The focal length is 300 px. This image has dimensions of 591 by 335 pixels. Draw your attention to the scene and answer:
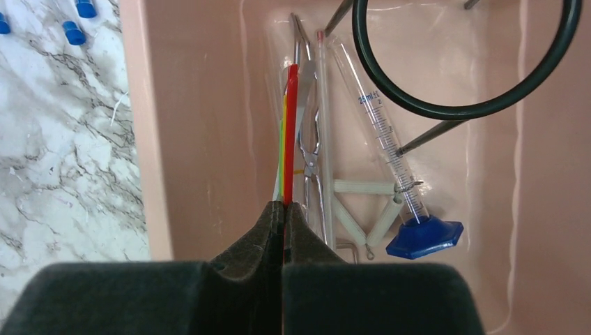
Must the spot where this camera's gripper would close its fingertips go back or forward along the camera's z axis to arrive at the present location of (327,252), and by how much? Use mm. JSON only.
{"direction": "back", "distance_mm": 65}

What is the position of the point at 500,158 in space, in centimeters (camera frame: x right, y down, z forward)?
(14.7, -0.8, 21.7)

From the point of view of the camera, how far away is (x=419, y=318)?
3.0 cm

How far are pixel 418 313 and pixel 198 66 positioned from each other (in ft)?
0.486

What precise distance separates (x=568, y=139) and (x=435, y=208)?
10.4cm

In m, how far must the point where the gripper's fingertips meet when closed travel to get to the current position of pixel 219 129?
0.059

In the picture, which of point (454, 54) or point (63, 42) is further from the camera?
point (63, 42)

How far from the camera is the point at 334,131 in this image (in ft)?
0.816

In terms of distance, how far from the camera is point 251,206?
205mm

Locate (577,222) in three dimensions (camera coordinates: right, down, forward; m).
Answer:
(0.147, 0.028, 0.157)

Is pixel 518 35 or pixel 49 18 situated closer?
pixel 518 35

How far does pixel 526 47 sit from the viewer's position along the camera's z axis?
0.185 m

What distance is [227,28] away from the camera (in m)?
0.182

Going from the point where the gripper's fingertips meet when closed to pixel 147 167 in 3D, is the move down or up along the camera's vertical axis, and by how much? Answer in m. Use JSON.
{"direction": "up", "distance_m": 0.019}

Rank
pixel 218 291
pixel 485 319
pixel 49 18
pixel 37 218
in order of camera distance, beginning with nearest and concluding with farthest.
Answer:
pixel 218 291 → pixel 485 319 → pixel 49 18 → pixel 37 218

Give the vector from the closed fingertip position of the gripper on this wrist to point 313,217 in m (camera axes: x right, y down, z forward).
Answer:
(0.019, 0.021, 0.102)

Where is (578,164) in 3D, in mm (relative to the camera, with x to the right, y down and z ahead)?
(145, -3, 154)

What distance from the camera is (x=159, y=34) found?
122mm

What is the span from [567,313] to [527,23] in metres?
0.170

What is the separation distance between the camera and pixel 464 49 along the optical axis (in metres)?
0.227

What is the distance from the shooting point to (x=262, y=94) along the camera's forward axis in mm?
236

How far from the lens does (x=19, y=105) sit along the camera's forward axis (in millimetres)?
291

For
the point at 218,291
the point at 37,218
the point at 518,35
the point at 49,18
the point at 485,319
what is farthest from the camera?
the point at 37,218

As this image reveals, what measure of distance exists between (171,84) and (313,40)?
14.7 cm

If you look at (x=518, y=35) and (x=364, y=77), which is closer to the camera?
(x=518, y=35)

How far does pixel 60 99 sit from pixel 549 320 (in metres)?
0.421
